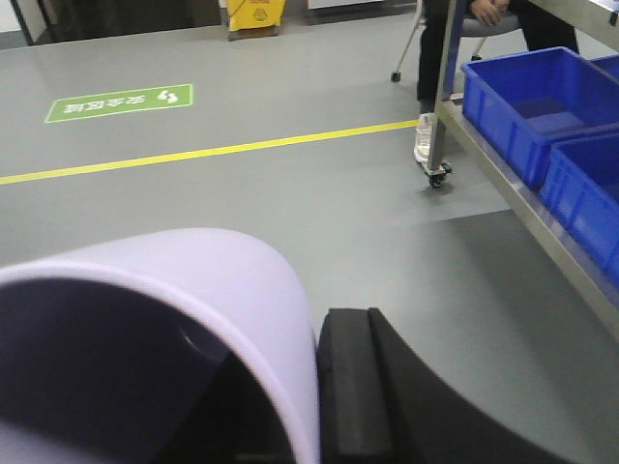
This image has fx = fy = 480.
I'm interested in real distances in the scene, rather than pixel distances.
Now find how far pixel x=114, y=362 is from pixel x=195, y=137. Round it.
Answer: roughly 2.3 m
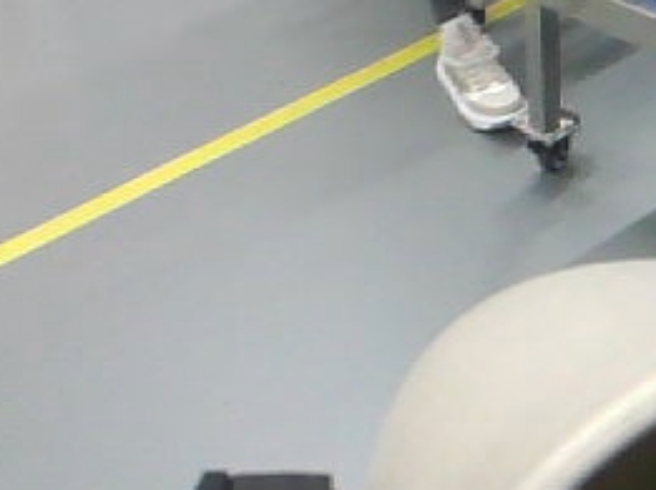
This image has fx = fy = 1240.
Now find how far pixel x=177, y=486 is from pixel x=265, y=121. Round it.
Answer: roughly 0.9 m
